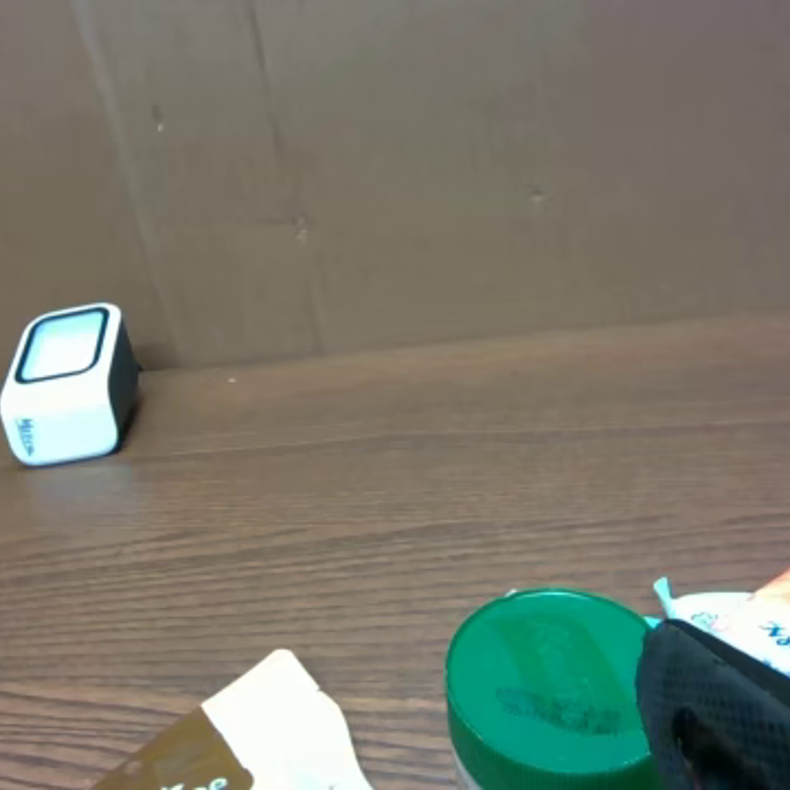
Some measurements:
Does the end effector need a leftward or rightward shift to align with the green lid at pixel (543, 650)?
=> Right!
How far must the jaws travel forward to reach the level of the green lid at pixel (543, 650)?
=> Estimated 86mm.
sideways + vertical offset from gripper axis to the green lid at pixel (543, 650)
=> You'd move 70mm right and 83mm down.
